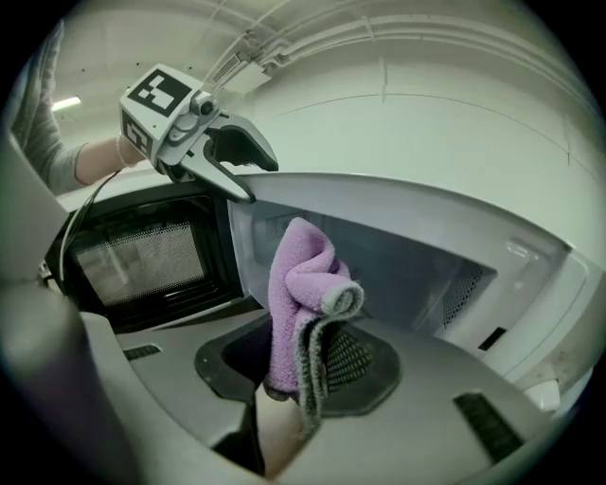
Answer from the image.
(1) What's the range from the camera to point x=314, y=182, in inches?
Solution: The depth is 4 in.
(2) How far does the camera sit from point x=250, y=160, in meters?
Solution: Maybe 0.20 m.
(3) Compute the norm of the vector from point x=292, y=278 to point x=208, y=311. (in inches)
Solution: Roughly 11 in in a straight line.
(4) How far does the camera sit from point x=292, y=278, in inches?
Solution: 3 in from the camera.
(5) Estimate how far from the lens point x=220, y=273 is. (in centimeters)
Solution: About 24 cm from the camera.
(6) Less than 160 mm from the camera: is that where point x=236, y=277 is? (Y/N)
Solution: N
